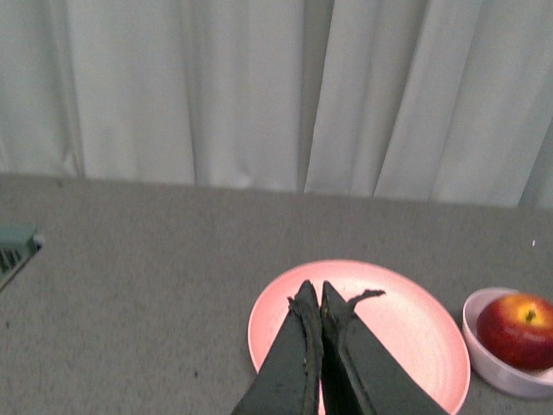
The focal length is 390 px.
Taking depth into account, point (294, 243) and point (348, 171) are 18.8 cm apart.
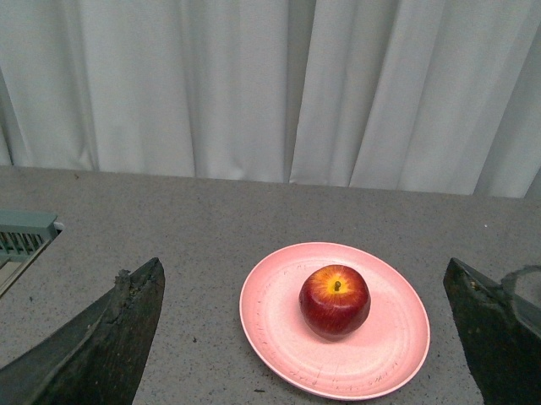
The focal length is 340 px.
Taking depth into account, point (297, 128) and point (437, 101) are 25.8 cm apart.
